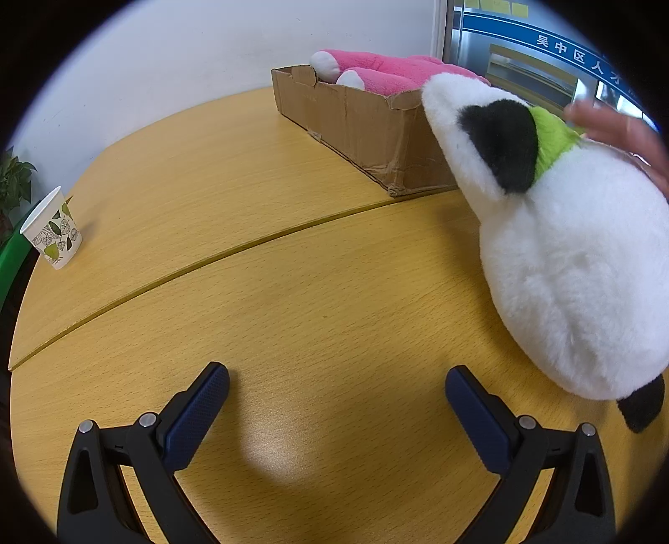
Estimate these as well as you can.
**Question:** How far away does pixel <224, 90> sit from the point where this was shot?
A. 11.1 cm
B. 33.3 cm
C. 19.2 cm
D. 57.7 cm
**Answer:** D

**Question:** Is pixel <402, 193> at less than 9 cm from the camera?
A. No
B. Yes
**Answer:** A

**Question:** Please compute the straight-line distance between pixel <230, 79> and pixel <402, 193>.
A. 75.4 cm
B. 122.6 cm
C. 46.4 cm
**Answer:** A

